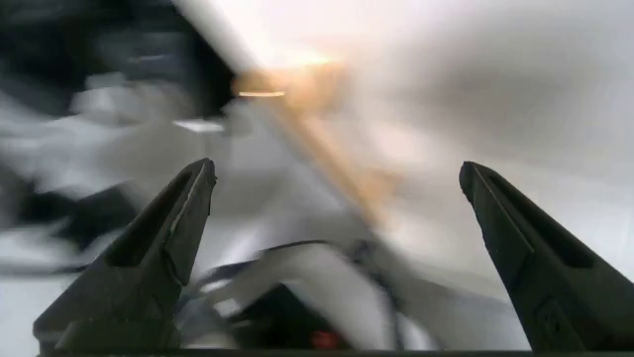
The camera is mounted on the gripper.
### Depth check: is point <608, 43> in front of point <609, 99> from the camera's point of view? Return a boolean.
True

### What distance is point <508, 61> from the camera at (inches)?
8.8in

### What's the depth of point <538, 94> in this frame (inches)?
9.1in

